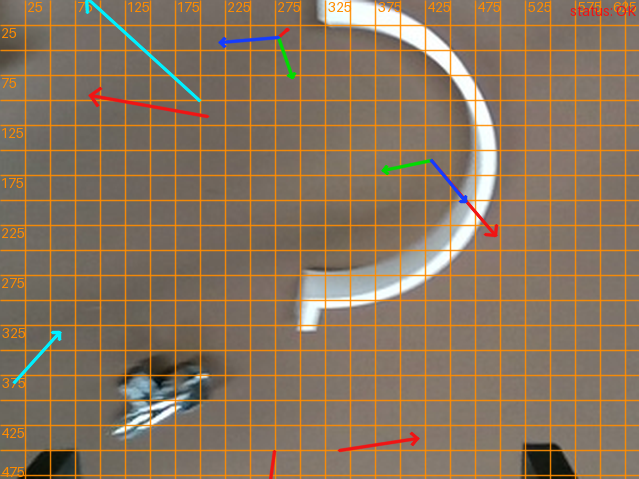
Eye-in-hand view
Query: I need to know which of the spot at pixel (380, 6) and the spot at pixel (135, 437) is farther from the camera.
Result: the spot at pixel (135, 437)
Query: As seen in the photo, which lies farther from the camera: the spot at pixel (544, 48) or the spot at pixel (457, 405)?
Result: the spot at pixel (457, 405)
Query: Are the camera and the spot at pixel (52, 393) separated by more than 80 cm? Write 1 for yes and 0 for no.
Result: 0
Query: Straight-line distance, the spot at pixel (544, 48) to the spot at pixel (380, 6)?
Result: 8.4 cm
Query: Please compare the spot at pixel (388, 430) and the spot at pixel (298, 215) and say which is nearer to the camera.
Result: the spot at pixel (298, 215)
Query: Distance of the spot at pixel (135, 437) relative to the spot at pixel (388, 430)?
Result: 15.5 cm
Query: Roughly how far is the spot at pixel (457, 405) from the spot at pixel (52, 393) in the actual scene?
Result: 24.2 cm
